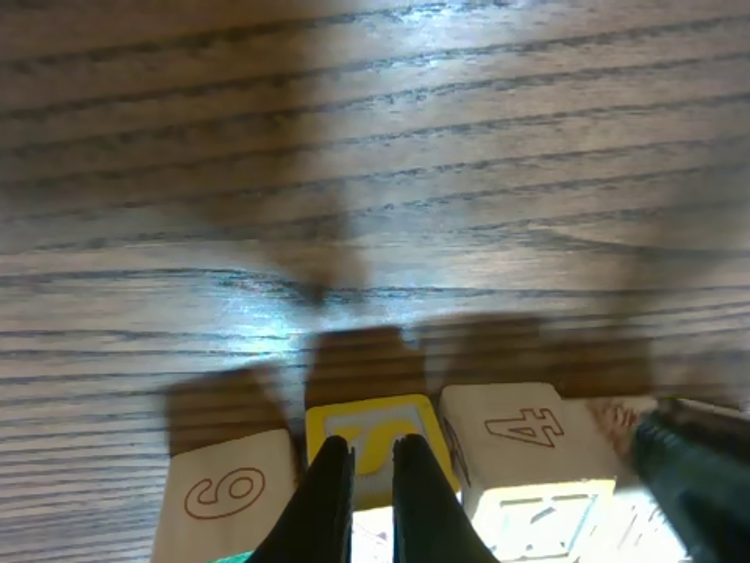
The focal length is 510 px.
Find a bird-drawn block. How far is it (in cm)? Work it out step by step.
Position in the image: (536, 477)
Opposite edges: (457, 475), (613, 469)
Size in the image = sqrt((613 - 457)^2 + (475 - 469)^2) = 156 px
Physical size ≈ 3.3 cm
Distance = focal length * physical size / size in the image = 510 * 3.3 / 156 = 10.8 cm
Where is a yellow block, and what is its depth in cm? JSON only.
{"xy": [372, 421], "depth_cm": 11.5}
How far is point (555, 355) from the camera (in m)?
0.12
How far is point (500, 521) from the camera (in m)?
0.10
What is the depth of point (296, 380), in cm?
11.6
